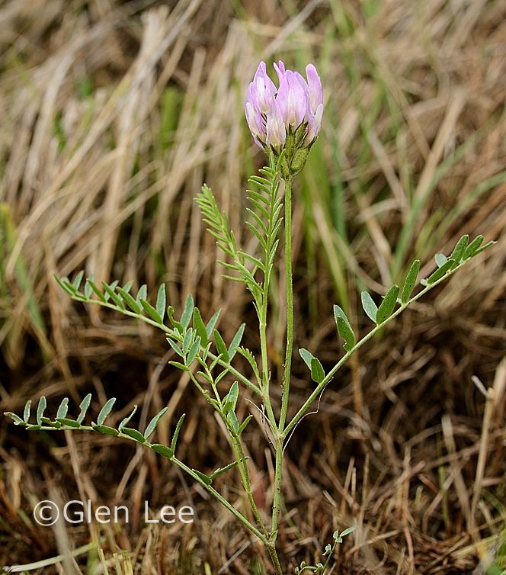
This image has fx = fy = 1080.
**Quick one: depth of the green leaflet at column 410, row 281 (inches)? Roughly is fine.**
11

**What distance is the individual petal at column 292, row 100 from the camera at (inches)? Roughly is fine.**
10

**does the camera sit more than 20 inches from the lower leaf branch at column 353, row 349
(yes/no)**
no

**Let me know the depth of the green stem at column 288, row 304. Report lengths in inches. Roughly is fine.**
11

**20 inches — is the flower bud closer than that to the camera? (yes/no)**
yes

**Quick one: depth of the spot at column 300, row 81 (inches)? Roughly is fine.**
10

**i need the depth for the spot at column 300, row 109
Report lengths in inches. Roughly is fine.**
10

